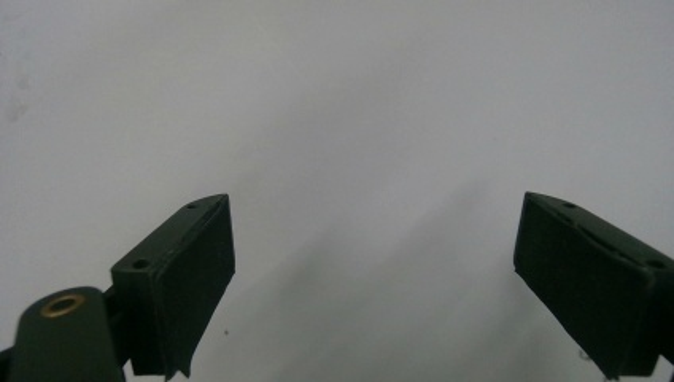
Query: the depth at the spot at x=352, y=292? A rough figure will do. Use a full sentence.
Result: Along the camera's viewing axis, the spot at x=352, y=292 is 120 mm out.
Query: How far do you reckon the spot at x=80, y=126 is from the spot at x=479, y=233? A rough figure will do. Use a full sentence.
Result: Taking depth into account, the spot at x=80, y=126 and the spot at x=479, y=233 are 195 mm apart.
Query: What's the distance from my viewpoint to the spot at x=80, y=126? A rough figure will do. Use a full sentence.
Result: Relative to the camera, the spot at x=80, y=126 sits at a depth of 175 mm.
